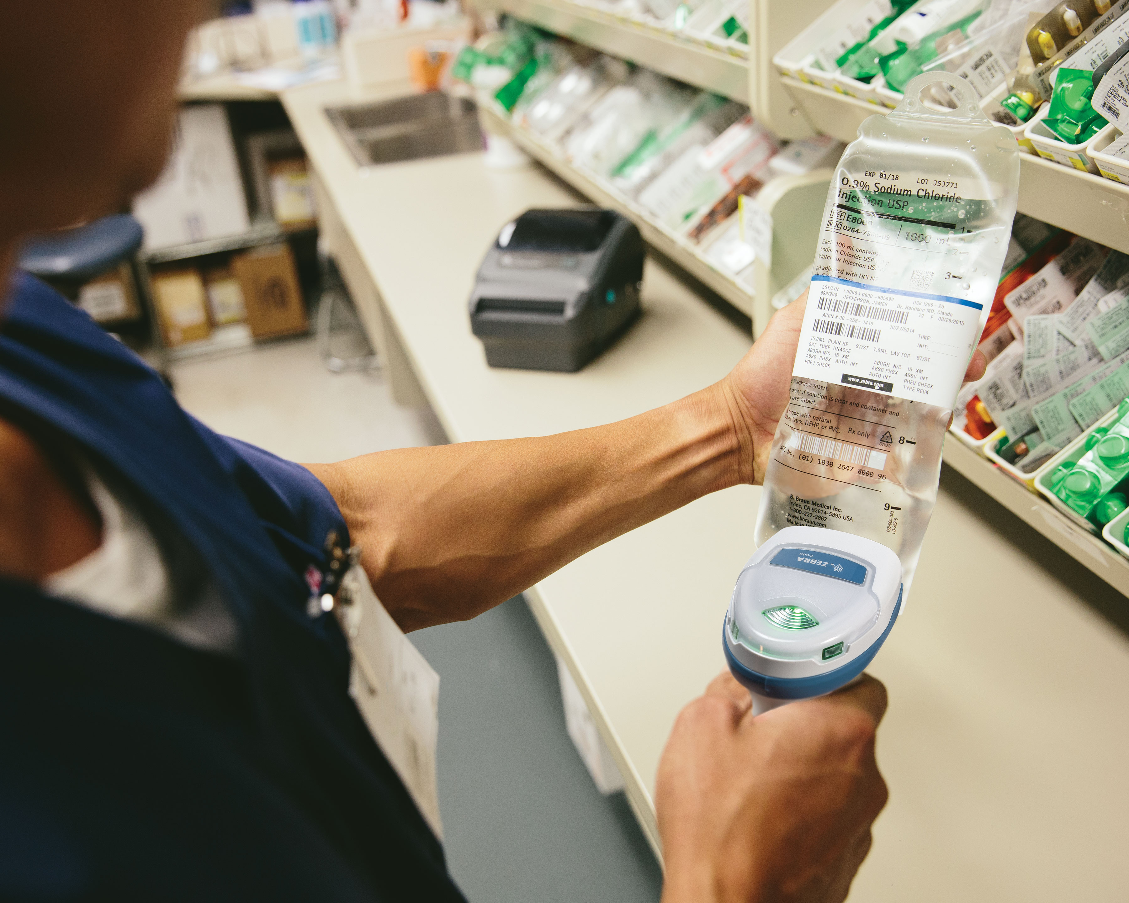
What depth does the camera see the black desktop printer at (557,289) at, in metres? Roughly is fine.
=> Approx. 1.32 m
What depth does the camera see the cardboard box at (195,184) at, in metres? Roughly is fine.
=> Approx. 2.79 m
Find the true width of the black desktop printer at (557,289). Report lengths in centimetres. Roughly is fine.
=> Approx. 17 cm
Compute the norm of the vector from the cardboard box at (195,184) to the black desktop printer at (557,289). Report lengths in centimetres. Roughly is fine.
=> Approx. 174 cm
